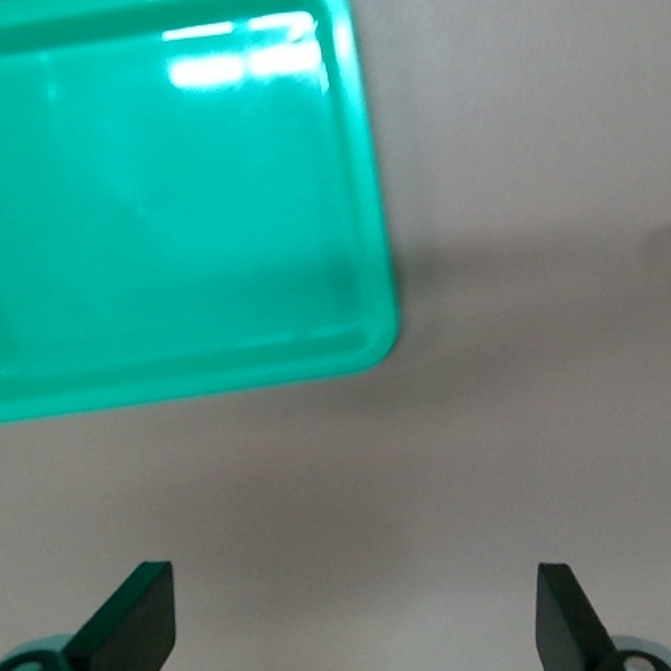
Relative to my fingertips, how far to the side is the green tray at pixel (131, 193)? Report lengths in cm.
left: 17.3 cm

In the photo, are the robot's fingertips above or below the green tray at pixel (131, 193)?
below

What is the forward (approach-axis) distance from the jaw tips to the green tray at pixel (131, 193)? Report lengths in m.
0.272 m

